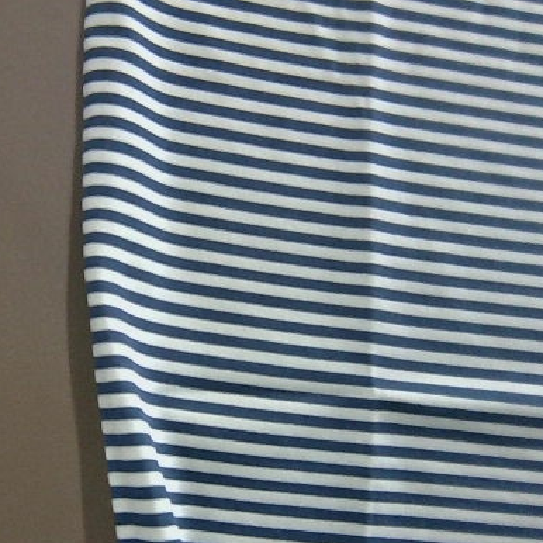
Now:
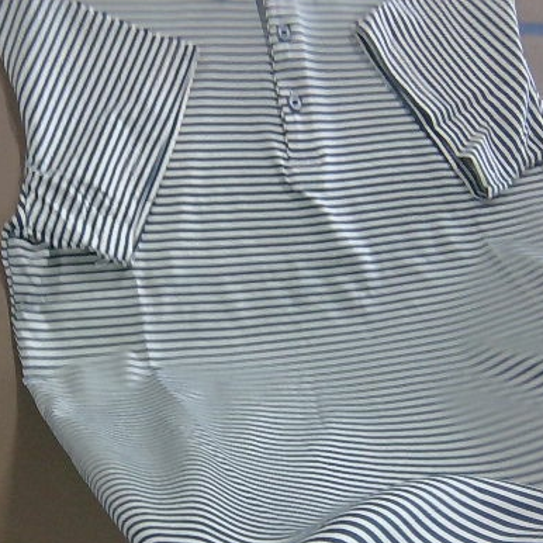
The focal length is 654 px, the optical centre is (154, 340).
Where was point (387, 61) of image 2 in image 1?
out of view
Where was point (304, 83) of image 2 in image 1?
out of view
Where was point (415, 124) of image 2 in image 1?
out of view
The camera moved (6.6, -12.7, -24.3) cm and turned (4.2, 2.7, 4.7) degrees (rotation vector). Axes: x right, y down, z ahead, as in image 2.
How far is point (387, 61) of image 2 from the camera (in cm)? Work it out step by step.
Same point in image 1: out of view, so can't triangulate
Depth: about 55.1 cm
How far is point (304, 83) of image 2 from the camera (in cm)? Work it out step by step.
Same point in image 1: out of view, so can't triangulate
Depth: about 53.5 cm
